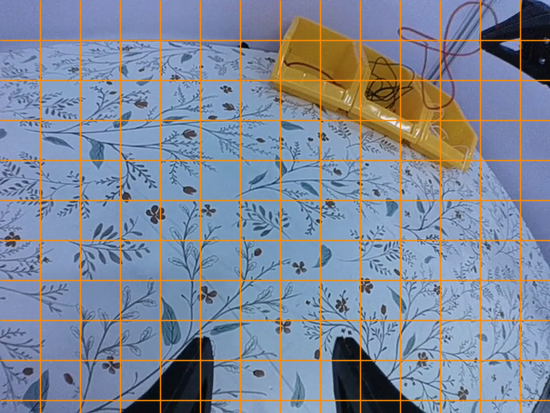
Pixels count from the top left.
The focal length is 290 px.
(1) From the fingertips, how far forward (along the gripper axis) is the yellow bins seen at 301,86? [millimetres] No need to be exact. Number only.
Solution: 342
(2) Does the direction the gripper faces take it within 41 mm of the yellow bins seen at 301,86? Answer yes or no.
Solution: No
